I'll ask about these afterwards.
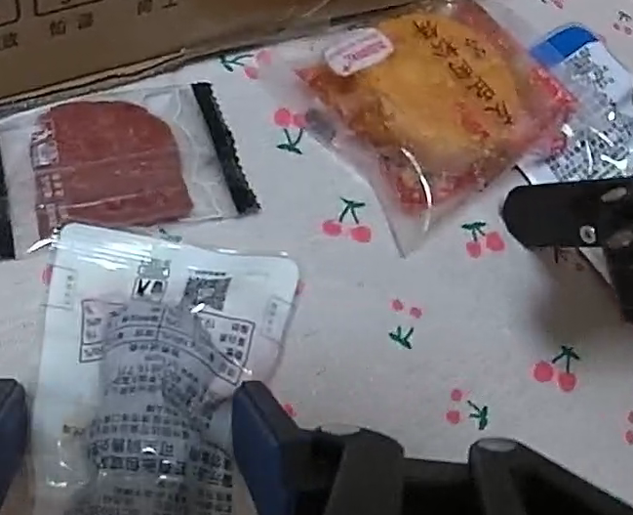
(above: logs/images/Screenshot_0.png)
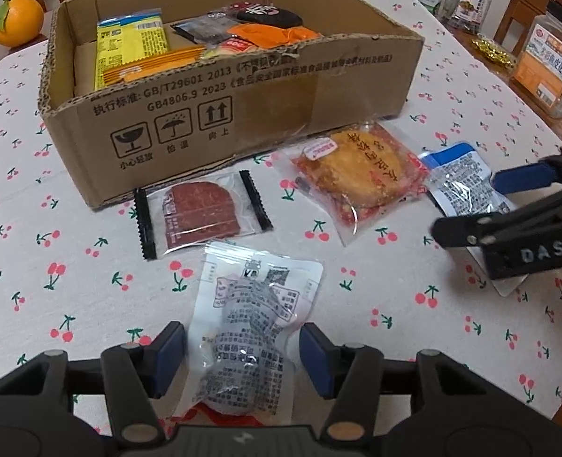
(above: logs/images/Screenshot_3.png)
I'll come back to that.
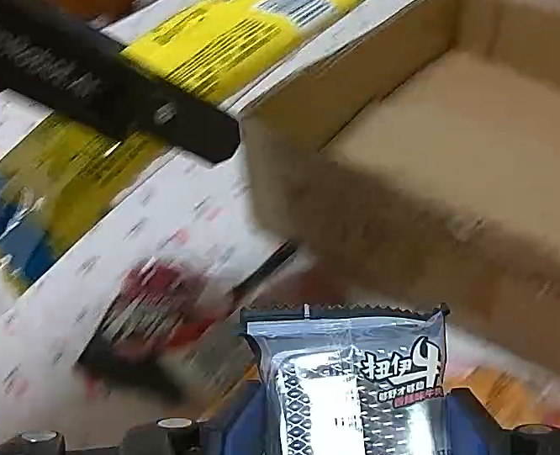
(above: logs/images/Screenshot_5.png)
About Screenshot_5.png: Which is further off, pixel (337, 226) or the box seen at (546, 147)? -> The box seen at (546, 147)
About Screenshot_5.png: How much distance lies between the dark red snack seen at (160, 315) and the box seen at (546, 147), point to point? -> 26.9 centimeters
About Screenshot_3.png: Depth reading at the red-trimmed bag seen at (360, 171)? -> 20.1 centimeters
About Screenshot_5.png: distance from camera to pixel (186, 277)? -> 32.7 centimeters
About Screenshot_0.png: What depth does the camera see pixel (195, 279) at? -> 17.5 centimeters
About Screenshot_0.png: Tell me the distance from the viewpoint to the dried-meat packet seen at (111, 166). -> 18.8 centimeters
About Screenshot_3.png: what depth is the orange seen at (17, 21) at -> 30.3 centimeters
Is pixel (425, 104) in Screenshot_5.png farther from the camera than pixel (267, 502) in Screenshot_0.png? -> Yes
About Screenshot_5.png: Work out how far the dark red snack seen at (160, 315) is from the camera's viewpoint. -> 30.8 centimeters
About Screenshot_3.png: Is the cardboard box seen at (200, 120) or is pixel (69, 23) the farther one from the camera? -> Pixel (69, 23)
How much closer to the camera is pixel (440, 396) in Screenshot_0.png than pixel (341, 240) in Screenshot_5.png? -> 13.3 centimeters
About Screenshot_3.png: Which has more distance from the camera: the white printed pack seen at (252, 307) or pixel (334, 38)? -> Pixel (334, 38)
